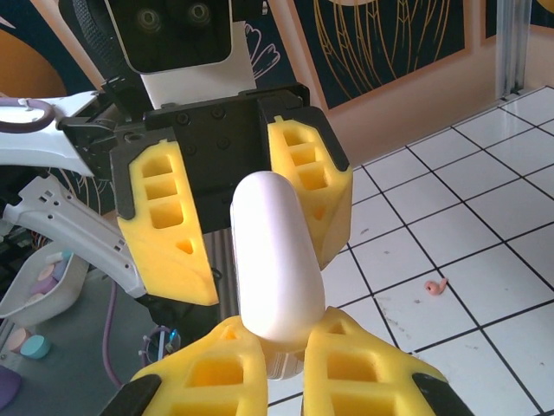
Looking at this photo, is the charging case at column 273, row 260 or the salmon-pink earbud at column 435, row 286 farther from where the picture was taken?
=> salmon-pink earbud
